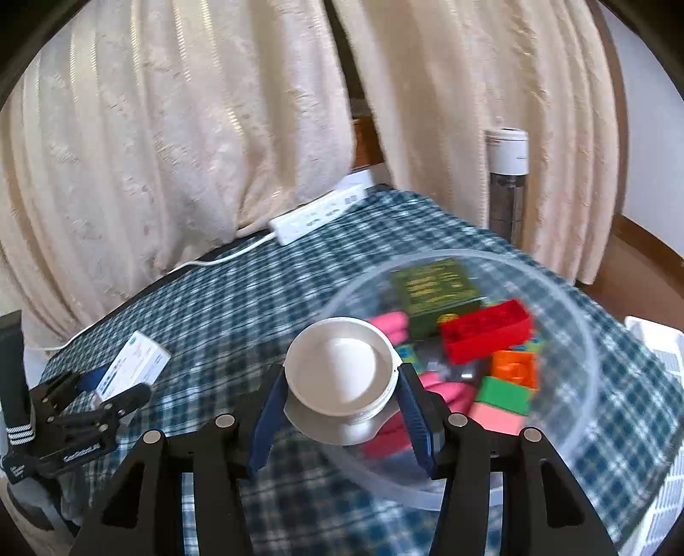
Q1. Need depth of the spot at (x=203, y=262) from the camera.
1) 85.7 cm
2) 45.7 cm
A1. 2)

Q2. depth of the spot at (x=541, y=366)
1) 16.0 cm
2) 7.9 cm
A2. 1)

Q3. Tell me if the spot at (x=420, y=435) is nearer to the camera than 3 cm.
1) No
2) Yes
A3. 1)

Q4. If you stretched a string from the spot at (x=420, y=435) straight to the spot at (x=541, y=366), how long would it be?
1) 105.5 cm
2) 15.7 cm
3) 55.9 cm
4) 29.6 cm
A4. 2)

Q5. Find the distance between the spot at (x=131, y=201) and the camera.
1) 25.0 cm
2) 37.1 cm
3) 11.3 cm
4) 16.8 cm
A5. 2)

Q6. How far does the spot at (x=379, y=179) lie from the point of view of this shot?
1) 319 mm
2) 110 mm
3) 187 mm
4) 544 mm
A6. 4)

